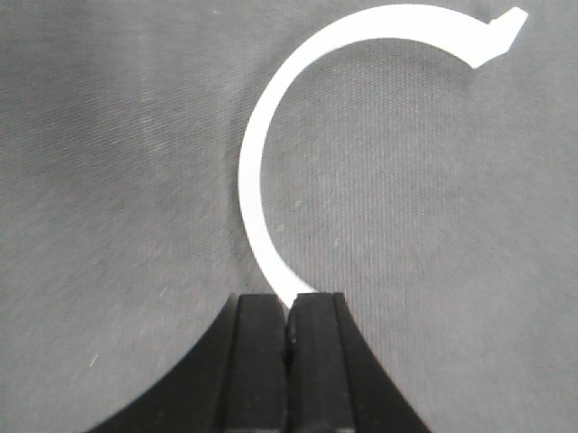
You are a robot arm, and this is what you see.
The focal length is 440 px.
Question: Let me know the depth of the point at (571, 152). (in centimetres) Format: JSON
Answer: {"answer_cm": 24.2}

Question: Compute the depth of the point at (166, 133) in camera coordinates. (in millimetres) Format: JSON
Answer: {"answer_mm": 209}

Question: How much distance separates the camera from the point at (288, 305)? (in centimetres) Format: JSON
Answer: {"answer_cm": 20.9}

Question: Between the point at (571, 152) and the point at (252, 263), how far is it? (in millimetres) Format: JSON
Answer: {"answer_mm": 182}

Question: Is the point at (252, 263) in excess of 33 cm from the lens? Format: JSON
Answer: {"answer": false}

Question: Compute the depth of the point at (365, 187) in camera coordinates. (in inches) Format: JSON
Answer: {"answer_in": 8.8}

